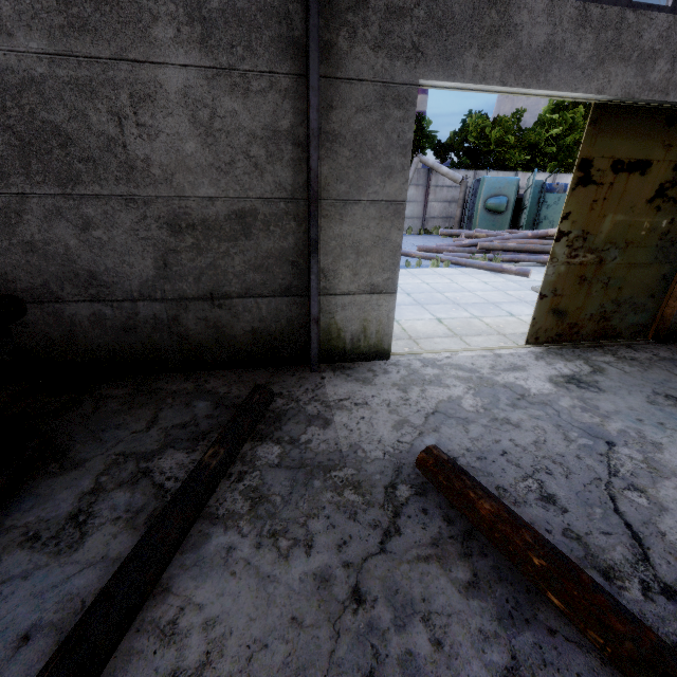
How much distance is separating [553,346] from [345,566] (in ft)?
19.0

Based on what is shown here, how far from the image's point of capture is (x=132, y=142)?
3.92m

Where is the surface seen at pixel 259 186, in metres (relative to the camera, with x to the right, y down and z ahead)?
(-1.01, -1.94, 4.34)

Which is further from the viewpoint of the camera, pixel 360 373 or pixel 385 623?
pixel 360 373

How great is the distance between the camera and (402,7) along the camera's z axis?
3834 millimetres

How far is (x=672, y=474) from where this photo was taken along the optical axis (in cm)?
362

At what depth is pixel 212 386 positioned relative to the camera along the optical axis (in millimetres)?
4895

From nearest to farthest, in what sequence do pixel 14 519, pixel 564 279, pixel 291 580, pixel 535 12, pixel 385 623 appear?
pixel 385 623
pixel 291 580
pixel 14 519
pixel 535 12
pixel 564 279

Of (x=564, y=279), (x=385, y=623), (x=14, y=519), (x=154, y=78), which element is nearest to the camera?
(x=385, y=623)

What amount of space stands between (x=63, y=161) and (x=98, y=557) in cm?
415

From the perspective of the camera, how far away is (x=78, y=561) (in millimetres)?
2635

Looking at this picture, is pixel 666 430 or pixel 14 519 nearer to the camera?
pixel 14 519

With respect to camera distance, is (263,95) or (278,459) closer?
(278,459)

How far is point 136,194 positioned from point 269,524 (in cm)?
404

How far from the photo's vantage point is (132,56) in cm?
361

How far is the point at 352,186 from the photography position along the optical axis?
14.9 ft

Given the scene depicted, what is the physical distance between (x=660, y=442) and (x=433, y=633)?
3771mm

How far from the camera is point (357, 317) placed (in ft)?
17.5

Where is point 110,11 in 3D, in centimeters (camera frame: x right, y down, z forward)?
(-232, -333, 344)

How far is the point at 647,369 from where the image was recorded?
18.8ft

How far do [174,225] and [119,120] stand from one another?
1201 mm

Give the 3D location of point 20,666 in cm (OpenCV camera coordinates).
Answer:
(-194, 200, 206)

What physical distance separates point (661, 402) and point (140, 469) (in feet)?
22.4
